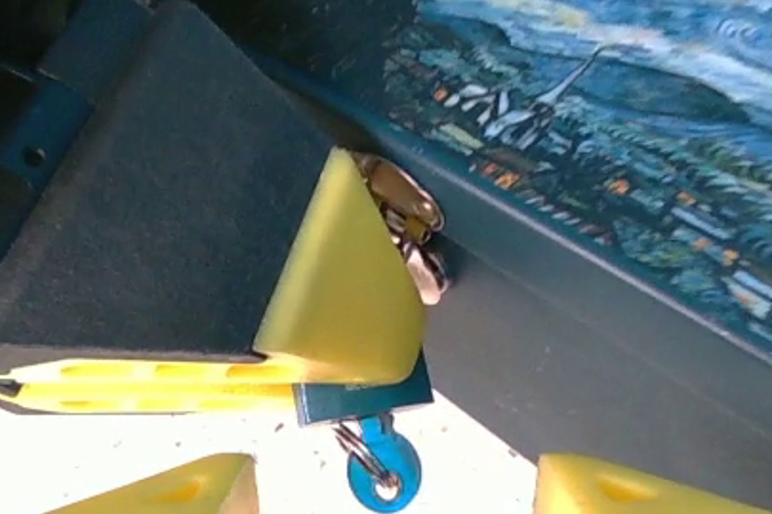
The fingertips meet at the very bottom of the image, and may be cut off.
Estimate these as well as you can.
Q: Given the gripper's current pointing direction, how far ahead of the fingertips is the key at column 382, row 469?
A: Along the tool axis, the key at column 382, row 469 sits beyond the tool tip by 3.2 cm.
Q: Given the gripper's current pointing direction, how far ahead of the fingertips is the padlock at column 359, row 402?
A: Along the tool axis, the padlock at column 359, row 402 sits beyond the tool tip by 3.2 cm.
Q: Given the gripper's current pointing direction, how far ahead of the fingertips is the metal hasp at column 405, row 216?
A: Along the tool axis, the metal hasp at column 405, row 216 sits beyond the tool tip by 5.9 cm.
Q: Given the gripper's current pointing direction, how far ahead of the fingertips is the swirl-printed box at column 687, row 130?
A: Along the tool axis, the swirl-printed box at column 687, row 130 sits beyond the tool tip by 5.6 cm.
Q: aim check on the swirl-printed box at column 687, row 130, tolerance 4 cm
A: No
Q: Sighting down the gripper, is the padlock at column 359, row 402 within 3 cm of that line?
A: Yes
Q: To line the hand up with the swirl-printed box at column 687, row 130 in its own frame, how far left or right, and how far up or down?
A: In the end effector's frame, pointing the fingers straight at the swirl-printed box at column 687, row 130 calls for a shift of 5.2 cm right and 2.7 cm up.
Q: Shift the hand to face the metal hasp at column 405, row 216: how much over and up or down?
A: The sideways and vertical offset from the gripper's axis to the metal hasp at column 405, row 216 is 0.2 cm right and 0.9 cm up.
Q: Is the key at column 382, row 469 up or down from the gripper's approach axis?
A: For pointing at the key at column 382, row 469, the required vertical shift in the tool frame is down.
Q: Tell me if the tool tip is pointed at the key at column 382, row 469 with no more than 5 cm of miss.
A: Yes
